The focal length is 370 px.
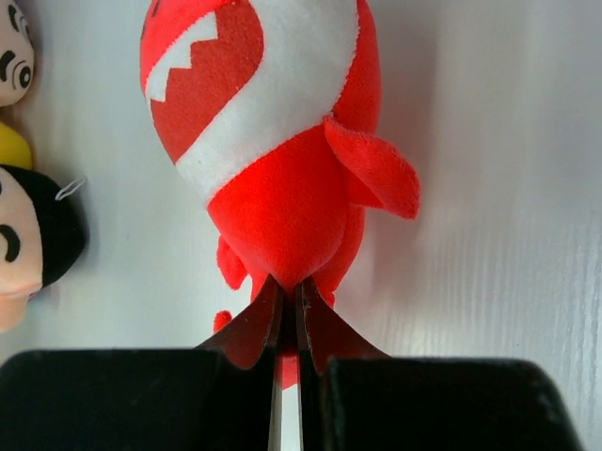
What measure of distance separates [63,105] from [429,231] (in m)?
0.376

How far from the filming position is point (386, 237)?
8.61 inches

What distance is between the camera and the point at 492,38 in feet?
0.625

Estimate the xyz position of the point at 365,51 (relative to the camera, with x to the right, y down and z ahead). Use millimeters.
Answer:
(23, -64, 132)

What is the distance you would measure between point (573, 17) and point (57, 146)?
0.432m

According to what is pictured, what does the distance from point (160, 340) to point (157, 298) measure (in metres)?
0.036

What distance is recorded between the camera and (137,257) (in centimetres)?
32.2

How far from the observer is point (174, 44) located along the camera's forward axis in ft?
0.436

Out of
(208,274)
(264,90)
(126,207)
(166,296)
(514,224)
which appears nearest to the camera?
(264,90)

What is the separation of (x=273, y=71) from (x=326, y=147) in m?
0.031

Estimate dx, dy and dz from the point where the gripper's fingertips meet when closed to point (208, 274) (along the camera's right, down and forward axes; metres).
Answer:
(-0.068, 0.016, 0.135)

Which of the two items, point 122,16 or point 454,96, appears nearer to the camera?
point 454,96

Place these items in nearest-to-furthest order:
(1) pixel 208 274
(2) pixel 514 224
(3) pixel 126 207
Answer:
(2) pixel 514 224 → (1) pixel 208 274 → (3) pixel 126 207

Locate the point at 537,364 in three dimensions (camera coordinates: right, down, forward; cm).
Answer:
(11.9, 6.8, 18.4)

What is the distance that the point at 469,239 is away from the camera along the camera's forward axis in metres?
0.197

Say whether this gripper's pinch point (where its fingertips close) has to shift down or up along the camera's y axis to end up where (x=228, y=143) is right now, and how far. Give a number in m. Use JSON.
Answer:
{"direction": "up", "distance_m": 0.049}

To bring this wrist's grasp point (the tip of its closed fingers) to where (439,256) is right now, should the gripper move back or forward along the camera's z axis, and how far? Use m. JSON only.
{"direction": "forward", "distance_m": 0.055}

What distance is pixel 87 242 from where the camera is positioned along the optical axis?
356mm

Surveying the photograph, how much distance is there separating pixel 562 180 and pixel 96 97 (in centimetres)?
37.5

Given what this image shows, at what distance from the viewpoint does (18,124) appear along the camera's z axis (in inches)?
16.24

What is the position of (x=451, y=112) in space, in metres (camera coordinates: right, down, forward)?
(0.083, -0.064, 0.200)

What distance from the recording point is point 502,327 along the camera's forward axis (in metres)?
0.190

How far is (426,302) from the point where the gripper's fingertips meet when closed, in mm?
98

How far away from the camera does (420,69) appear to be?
208 millimetres

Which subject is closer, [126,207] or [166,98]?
[166,98]

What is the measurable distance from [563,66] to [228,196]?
0.174 meters

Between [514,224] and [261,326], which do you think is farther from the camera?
[514,224]
